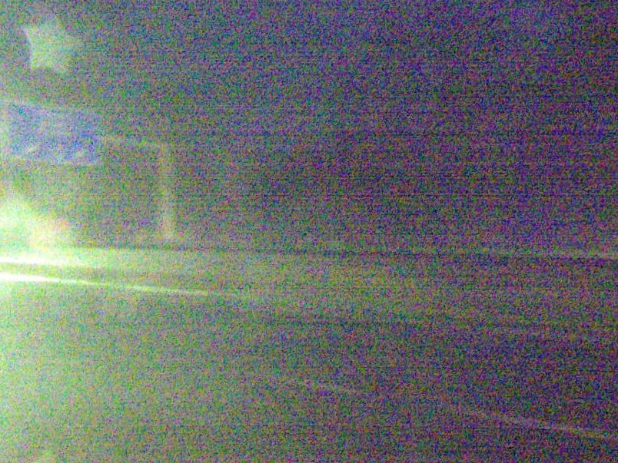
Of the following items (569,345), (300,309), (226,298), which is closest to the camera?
(569,345)

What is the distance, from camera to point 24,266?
18575 mm

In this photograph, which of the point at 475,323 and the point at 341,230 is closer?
the point at 475,323

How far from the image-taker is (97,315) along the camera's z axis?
11.6 metres

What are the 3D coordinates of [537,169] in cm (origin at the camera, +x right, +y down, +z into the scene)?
(1676, -445, 5711)

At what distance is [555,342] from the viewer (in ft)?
32.5

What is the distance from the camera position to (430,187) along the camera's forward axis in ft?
163

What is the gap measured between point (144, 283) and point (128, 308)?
3136 millimetres

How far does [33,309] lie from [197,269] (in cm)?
337

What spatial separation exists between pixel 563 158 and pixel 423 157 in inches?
422

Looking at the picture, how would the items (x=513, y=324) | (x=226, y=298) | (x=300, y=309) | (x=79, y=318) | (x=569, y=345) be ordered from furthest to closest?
(x=226, y=298), (x=300, y=309), (x=79, y=318), (x=513, y=324), (x=569, y=345)

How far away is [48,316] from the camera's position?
11.6 metres

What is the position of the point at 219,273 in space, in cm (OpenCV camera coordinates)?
(-170, 77, 1440)

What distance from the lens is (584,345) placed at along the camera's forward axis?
9207mm

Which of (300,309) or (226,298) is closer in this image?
(300,309)

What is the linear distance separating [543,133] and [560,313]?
48.8 metres

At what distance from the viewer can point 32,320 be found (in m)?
11.0

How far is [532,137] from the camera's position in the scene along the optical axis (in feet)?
188

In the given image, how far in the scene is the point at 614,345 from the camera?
9571mm

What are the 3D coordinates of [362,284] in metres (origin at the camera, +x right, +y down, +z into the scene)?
(0.83, 0.82, 12.33)

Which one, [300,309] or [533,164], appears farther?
[533,164]

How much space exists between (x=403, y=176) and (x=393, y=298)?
156 feet

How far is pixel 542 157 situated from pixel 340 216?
15225 millimetres
